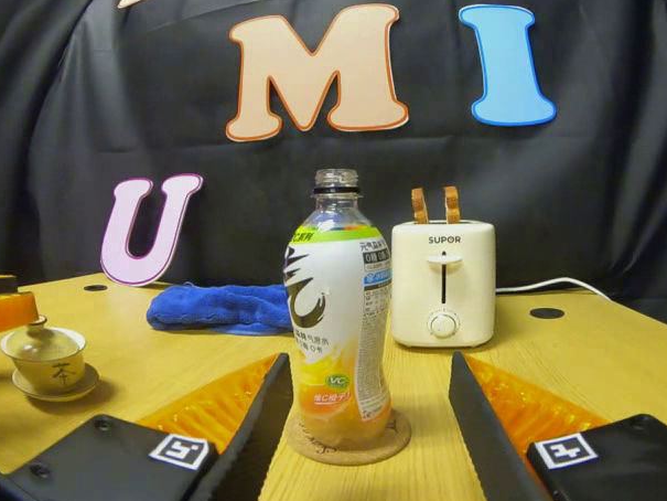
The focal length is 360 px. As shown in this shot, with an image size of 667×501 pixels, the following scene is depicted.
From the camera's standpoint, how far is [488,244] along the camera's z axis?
365 mm

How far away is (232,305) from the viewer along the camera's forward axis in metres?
0.471

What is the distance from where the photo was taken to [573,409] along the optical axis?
0.281 ft

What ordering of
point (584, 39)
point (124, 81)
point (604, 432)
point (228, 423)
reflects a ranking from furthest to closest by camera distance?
point (124, 81) → point (584, 39) → point (228, 423) → point (604, 432)

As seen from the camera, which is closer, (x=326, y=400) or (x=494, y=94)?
(x=326, y=400)

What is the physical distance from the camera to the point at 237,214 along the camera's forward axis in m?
0.718

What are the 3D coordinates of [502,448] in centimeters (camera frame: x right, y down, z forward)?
(4.2, 6.3, 7.4)

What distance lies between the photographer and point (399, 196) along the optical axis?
64.9cm

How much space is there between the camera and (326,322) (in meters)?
0.180

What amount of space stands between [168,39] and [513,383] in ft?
3.399

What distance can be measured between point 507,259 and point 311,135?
1.532 feet

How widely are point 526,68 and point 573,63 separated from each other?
116 millimetres

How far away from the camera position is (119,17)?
77.5 cm

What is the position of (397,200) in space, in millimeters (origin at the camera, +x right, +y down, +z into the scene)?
(119, -106, 651)

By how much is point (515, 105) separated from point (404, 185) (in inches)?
11.03

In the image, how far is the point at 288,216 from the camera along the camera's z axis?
0.701 metres

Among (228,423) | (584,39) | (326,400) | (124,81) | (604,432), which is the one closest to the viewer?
(604,432)

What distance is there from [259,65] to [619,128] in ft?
2.501

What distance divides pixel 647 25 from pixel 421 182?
28.16 inches

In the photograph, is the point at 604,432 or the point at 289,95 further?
the point at 289,95

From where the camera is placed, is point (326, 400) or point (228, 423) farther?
point (326, 400)

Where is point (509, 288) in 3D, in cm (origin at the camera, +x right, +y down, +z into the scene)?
(32.8, 9.0, 61.0)

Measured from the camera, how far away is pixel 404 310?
1.285ft
